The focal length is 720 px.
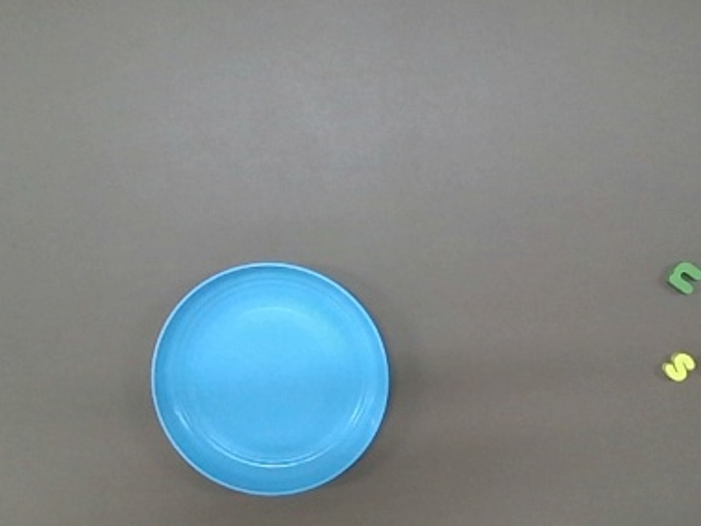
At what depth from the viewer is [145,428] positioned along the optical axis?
0.62 metres

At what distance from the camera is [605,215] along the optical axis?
61.3 centimetres

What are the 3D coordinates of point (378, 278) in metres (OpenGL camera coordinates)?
(0.024, -0.014, -0.616)

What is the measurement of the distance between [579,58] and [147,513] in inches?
21.38

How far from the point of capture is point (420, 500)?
0.63 meters

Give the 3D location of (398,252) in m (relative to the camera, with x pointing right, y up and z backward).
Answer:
(0.041, 0.008, -0.615)

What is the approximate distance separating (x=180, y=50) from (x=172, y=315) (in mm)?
221

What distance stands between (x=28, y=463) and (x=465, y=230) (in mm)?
433

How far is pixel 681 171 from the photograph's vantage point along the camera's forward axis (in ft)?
2.01

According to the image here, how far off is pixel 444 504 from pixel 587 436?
0.457 feet

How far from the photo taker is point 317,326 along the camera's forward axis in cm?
61.2

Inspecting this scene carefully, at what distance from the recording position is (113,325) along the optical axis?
618mm

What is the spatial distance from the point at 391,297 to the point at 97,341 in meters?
0.26

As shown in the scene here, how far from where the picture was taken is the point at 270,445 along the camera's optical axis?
0.62 meters

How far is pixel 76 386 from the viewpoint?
0.62 m

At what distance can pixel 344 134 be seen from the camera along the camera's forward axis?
0.61 meters

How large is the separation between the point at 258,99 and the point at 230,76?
0.097 feet

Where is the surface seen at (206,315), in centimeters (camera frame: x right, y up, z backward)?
(-12.2, -4.5, -60.9)
